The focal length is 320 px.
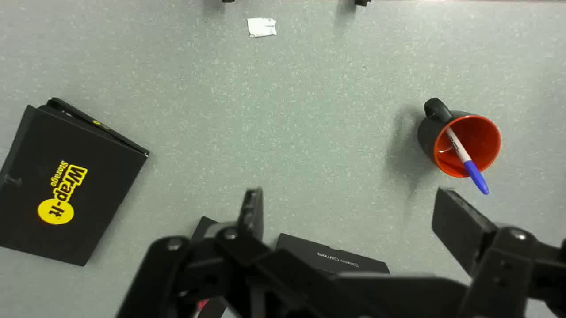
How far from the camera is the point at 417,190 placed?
56.4 cm

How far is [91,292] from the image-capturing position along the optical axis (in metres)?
0.641

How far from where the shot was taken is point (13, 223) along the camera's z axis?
53.6 cm

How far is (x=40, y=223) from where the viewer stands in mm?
543

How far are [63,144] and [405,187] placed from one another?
55.5 centimetres

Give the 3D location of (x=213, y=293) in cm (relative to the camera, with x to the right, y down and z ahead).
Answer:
(-2.5, 4.8, 11.6)

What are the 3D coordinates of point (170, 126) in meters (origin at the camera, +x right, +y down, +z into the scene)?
(-0.185, -0.056, 0.531)

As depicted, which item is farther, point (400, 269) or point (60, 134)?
point (400, 269)

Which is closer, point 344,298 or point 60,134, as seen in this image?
point 344,298

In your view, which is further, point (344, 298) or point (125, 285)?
point (125, 285)

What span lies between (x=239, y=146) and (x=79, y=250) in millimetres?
344

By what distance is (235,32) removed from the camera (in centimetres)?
48.2

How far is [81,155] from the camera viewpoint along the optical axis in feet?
1.651

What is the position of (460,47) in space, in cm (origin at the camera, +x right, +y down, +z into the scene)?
(26.3, -16.9, 48.3)

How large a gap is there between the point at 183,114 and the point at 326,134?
9.21 inches

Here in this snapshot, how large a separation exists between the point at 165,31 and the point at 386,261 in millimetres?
550

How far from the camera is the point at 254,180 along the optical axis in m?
0.562

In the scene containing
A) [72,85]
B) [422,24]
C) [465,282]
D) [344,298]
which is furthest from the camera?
[465,282]

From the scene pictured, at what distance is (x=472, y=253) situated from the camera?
0.419ft

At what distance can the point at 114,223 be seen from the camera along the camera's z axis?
1.939ft

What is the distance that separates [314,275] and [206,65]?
46.4cm

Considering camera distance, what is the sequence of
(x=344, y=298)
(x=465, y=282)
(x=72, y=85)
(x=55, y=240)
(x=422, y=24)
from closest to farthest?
(x=344, y=298) < (x=422, y=24) < (x=72, y=85) < (x=55, y=240) < (x=465, y=282)

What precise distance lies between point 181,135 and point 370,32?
0.337 meters
